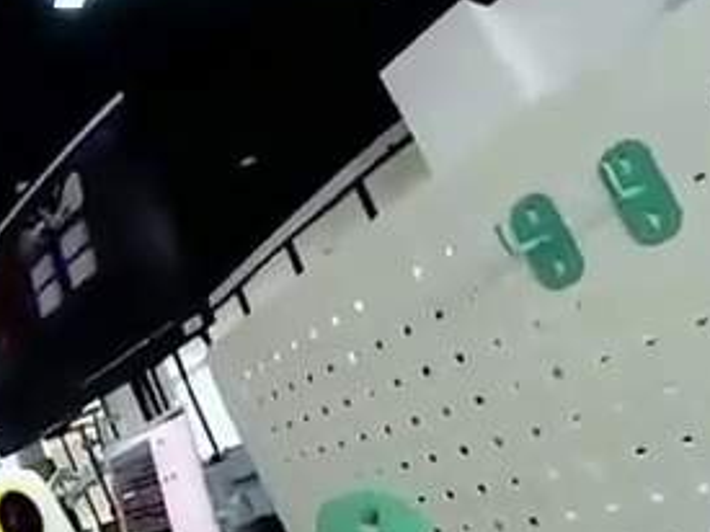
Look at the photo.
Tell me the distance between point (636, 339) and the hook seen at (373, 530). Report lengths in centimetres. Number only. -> 15.8
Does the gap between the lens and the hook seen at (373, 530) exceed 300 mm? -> No.
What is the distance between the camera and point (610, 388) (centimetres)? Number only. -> 22.9
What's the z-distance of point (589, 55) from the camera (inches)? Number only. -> 96.4
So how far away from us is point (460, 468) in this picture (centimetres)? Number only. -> 30.0
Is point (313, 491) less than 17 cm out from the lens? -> No.
